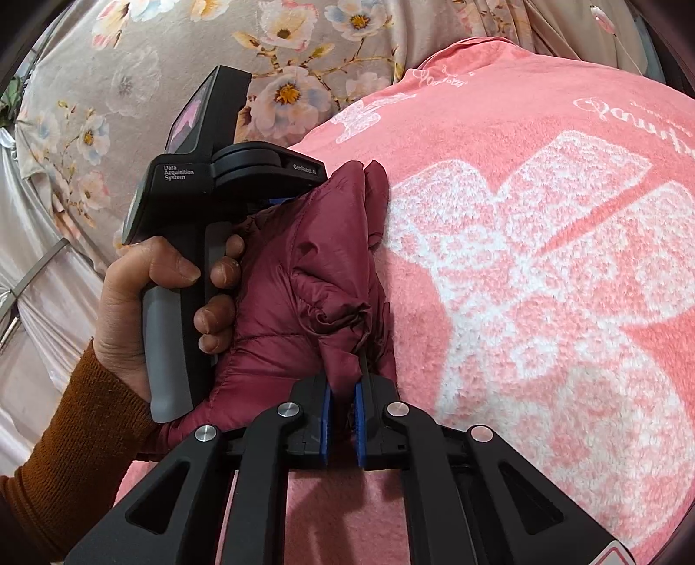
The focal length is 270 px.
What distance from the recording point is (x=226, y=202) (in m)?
0.125

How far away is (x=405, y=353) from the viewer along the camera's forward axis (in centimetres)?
11.5

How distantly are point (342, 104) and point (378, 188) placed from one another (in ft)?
2.130

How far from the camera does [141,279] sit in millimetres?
107

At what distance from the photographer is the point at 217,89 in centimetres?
11.2

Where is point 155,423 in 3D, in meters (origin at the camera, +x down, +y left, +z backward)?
(0.073, 0.107, -0.106)

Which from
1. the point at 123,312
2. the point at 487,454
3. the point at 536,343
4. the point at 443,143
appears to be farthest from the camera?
the point at 443,143

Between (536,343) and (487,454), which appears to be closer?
(487,454)

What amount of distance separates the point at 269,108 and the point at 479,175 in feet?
2.147

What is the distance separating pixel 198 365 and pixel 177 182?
0.303 ft

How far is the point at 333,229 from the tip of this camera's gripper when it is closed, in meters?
0.069

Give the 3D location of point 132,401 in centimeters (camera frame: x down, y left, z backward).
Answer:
(5.7, 11.1, -9.5)

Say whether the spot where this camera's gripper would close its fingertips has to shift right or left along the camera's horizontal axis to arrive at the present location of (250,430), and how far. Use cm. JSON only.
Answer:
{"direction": "left", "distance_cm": 2.9}

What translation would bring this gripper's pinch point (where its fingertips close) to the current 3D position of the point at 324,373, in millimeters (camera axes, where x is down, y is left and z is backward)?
(-4, 11, 25)

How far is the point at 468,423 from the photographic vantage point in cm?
8.0

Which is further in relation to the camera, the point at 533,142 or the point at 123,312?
the point at 533,142

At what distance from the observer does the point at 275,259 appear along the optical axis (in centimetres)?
14.3

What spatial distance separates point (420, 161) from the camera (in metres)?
0.228

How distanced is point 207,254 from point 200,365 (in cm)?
6.2

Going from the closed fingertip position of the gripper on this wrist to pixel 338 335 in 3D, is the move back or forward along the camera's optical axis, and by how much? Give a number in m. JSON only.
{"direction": "back", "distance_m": 0.019}

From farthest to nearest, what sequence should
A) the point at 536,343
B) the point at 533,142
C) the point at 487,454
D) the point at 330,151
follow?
the point at 330,151
the point at 533,142
the point at 536,343
the point at 487,454

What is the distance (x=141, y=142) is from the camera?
50.6 centimetres

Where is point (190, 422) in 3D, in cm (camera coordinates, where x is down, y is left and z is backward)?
(7.0, 8.5, -11.2)

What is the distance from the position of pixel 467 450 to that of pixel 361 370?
0.168ft

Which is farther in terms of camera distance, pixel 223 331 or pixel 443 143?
pixel 443 143

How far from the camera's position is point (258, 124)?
1.960 ft

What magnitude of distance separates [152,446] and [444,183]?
26.8 centimetres
